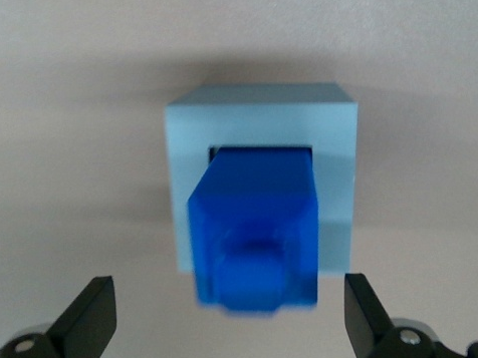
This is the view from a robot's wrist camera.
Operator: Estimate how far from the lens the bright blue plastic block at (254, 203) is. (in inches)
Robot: 5.3 in
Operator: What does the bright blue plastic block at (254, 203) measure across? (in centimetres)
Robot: 4.5 cm
